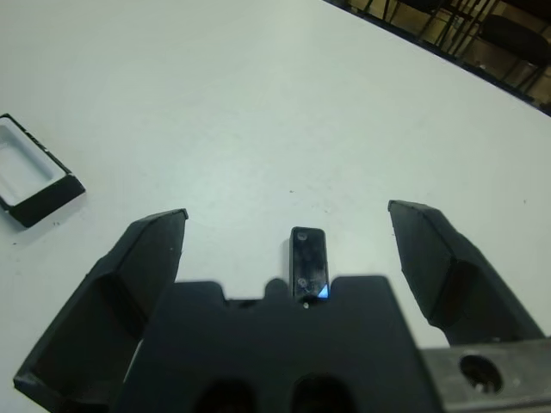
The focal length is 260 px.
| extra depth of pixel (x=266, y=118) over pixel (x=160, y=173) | 57 mm |
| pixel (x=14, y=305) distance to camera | 159 mm |
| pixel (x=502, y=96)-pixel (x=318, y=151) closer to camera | pixel (x=318, y=151) |
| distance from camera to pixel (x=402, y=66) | 386 mm |
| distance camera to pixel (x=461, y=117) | 338 mm |
